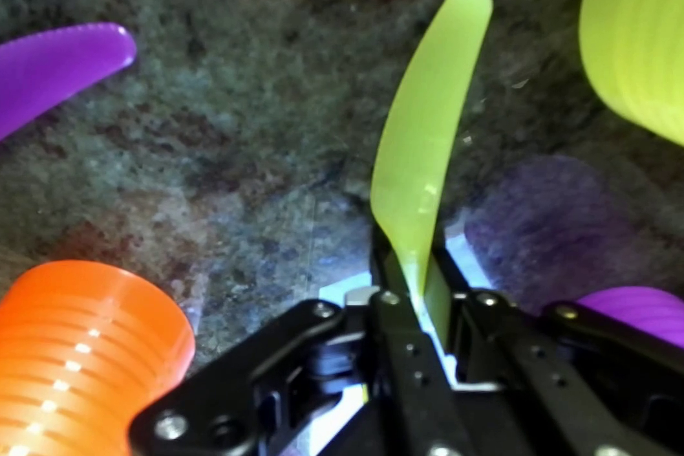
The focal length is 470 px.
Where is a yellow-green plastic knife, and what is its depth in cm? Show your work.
Location: (428, 119)
Endpoints: (380, 138), (450, 155)
Size in pixels = √((450 − 380)² + (155 − 138)²) = 72 px
Real size ≈ 2.2 cm
Depth = focal length × real size ÷ size in pixels = 470 × 2.2 ÷ 72 = 14.4 cm
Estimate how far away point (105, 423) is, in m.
0.147
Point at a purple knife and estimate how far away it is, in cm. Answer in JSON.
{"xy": [22, 79], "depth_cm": 13.7}
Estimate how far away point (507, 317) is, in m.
0.118
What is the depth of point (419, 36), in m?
0.130
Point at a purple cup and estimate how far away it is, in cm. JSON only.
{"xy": [659, 320], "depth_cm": 15.4}
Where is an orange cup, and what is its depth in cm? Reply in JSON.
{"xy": [67, 358], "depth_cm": 14.9}
